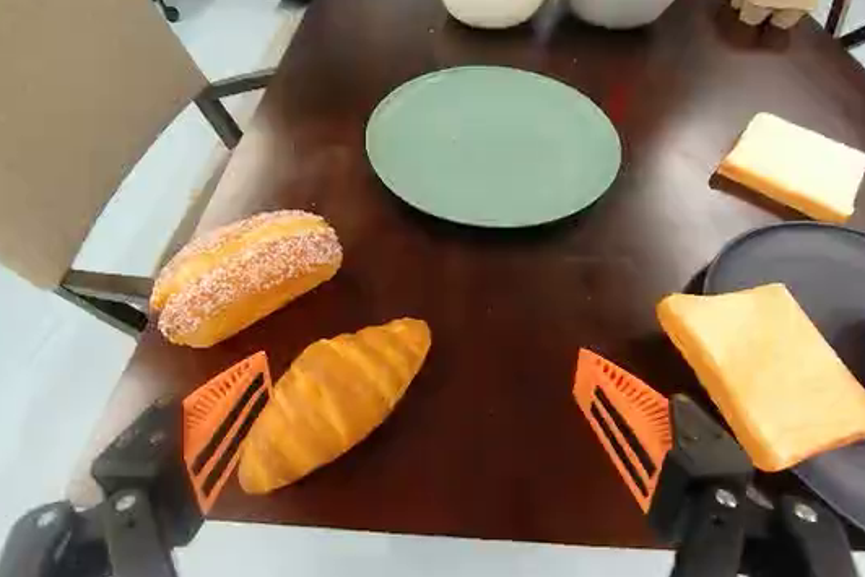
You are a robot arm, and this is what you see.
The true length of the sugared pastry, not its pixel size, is 13.1 cm.
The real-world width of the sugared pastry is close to 6.9 cm.
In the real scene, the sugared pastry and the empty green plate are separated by 26.8 cm, point to point.
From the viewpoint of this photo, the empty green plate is 39.3 cm away.
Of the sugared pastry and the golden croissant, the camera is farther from the sugared pastry.
